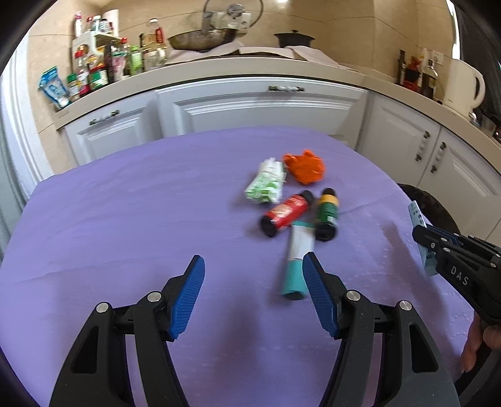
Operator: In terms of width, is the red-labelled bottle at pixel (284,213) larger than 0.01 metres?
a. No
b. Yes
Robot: b. Yes
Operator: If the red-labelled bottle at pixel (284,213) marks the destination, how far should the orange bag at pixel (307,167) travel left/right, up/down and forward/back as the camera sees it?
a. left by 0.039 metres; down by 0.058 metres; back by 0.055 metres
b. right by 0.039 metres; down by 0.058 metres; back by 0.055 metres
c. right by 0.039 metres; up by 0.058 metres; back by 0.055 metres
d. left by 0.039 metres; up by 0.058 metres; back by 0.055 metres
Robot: a. left by 0.039 metres; down by 0.058 metres; back by 0.055 metres
